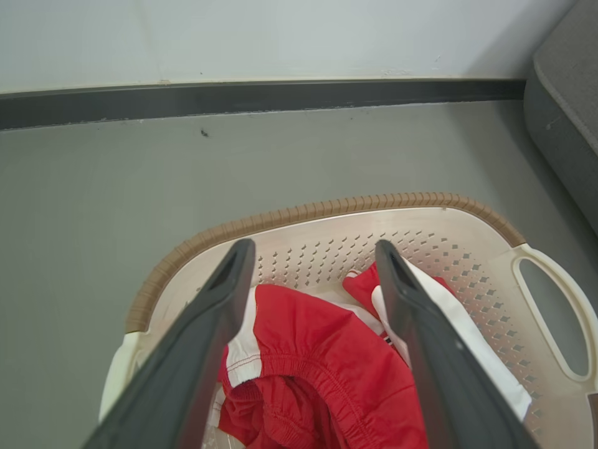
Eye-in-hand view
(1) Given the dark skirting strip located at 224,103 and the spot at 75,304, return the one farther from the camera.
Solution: The dark skirting strip located at 224,103.
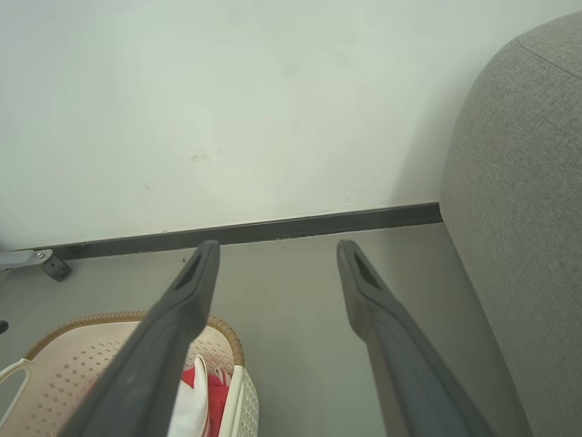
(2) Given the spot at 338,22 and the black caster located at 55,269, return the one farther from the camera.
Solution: The black caster located at 55,269.
